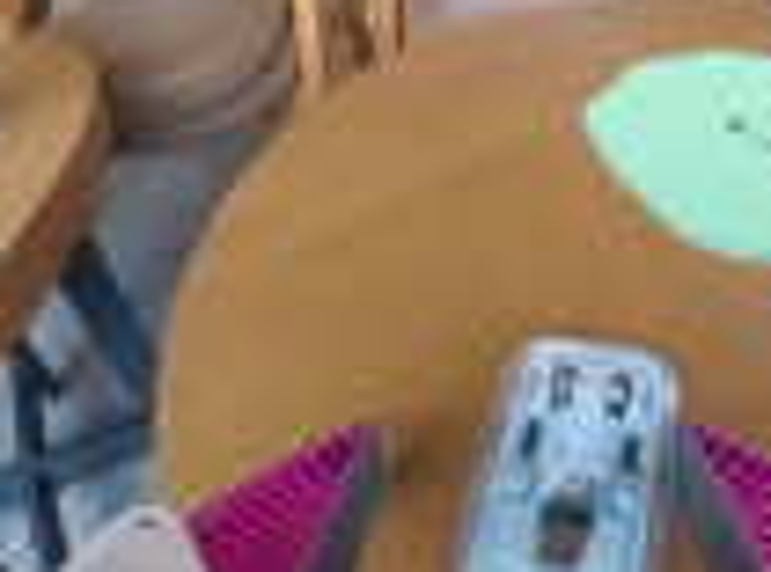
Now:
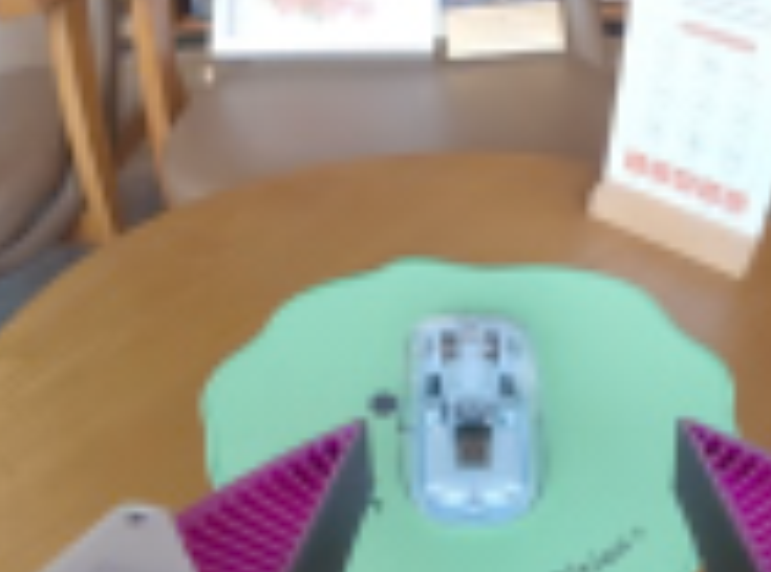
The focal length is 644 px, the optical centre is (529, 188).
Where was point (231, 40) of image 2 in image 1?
out of view
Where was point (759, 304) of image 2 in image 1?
out of view
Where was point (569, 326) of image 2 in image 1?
out of view
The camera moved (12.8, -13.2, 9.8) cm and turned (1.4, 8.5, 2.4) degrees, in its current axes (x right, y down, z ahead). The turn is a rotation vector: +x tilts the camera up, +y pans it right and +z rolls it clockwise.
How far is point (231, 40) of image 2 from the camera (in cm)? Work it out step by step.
Match in image 1: out of view, so can't triangulate
Depth ≈ 74.2 cm
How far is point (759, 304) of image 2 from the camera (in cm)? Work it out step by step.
Match in image 1: out of view, so can't triangulate
Depth ≈ 34.7 cm
